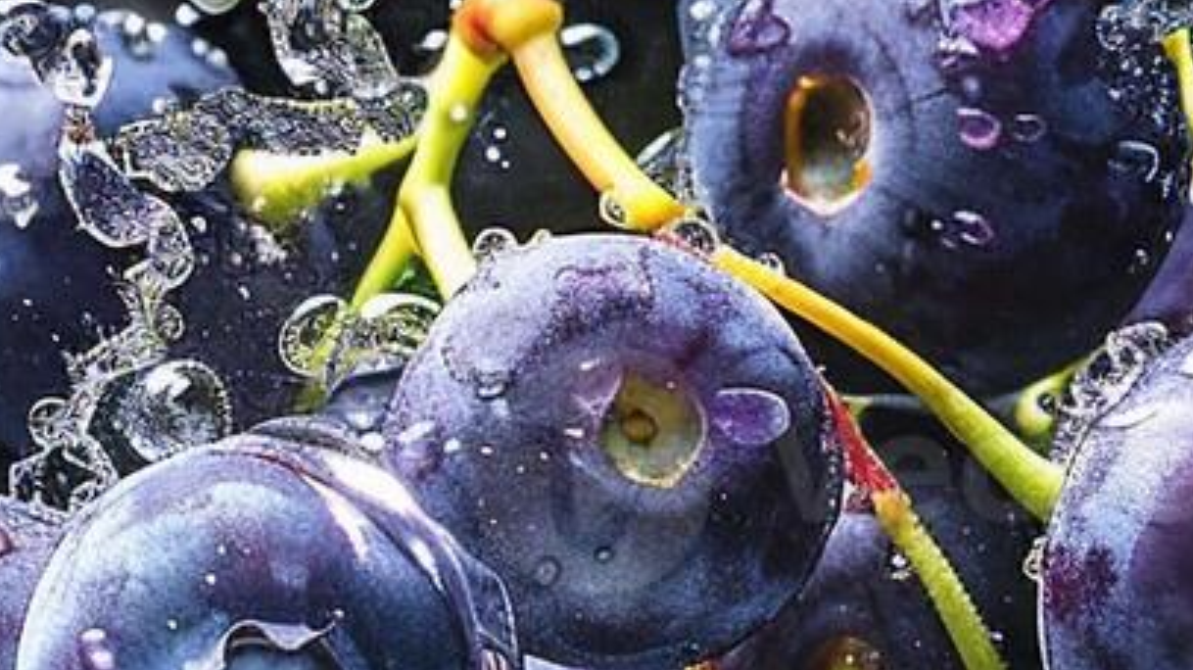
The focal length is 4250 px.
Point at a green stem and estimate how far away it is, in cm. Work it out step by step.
Location: (774, 283)
Endpoints: (515, 71), (1050, 495)
Apparent size = √((1050 - 515)² + (495 - 71)²) = 683 px
True size ≈ 2.0 cm
Distance = focal length × true size / apparent size = 4250 × 2.0 / 683 = 12.4 cm
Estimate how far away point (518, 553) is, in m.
0.115
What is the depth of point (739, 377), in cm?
11.5
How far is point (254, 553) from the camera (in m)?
0.112
